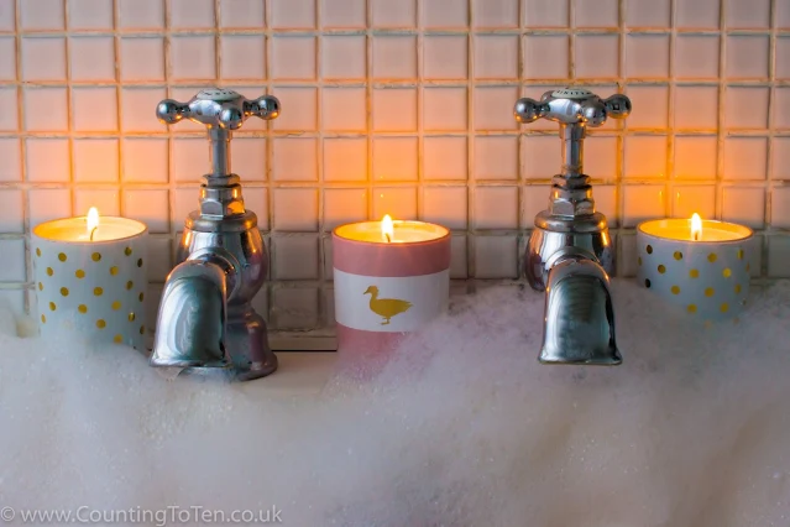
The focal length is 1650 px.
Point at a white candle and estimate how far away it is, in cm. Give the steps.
Position in the image: (92, 278)
Opposite edges: (73, 218), (111, 342)
Size in the image = √((111 - 73)² + (342 - 218)²) = 130 px
Real size ≈ 7.8 cm
Depth = focal length × real size / size in the image = 1650 × 7.8 / 130 = 99.0 cm
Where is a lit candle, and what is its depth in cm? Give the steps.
Position in the image: (387, 283)
Opposite edges: (349, 363), (417, 222)
Size in the image = √((417 - 349)² + (363 - 222)²) = 157 px
Real size ≈ 9.4 cm
Depth = focal length × real size / size in the image = 1650 × 9.4 / 157 = 98.8 cm
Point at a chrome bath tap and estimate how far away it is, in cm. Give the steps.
Position in the image: (215, 254)
Opposite edges: (213, 365), (220, 90)
Size in the image = √((220 - 213)² + (365 - 90)²) = 275 px
Real size ≈ 16.1 cm
Depth = focal length × real size / size in the image = 1650 × 16.1 / 275 = 96.6 cm
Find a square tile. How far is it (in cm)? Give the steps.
Position in the image: (694, 201)
Opposite edges: (673, 202), (715, 201)
Size in the image = √((715 - 673)² + (202 - 201)²) = 42 px
Real size ≈ 2.7 cm
Depth = focal length × real size / size in the image = 1650 × 2.7 / 42 = 106.1 cm
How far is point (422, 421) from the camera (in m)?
0.938
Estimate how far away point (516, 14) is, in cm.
103.4
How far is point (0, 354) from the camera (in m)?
1.005
